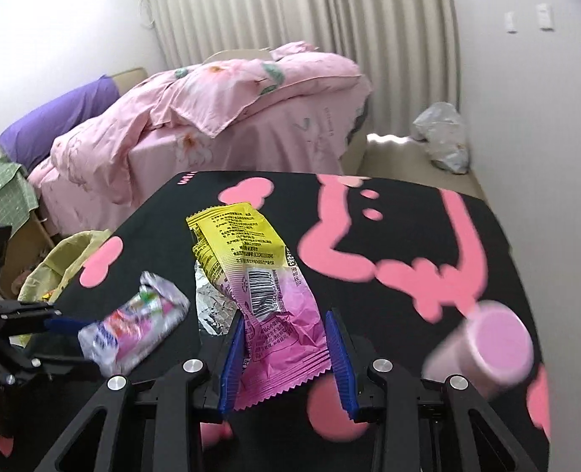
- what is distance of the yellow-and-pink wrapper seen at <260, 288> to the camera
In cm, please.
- ~12.5 cm
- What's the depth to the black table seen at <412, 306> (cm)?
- ~19.8 cm
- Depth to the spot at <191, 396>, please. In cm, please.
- ~6.2 cm
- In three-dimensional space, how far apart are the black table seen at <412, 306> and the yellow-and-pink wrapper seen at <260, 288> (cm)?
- ~14.2 cm
